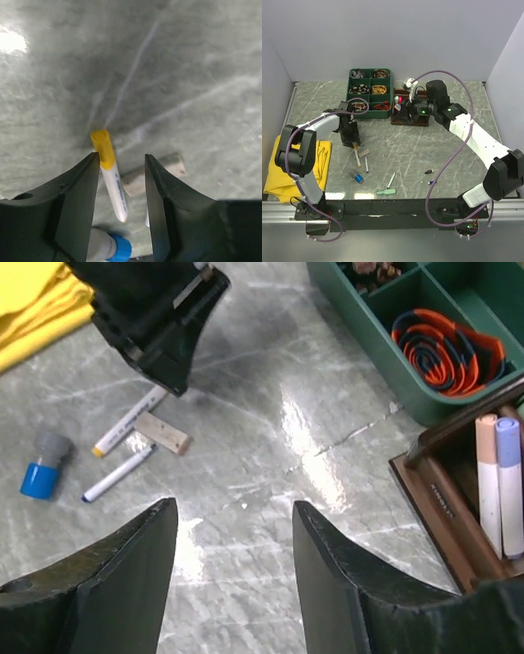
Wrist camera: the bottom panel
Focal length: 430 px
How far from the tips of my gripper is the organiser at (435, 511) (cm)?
The gap is 24.2 cm.

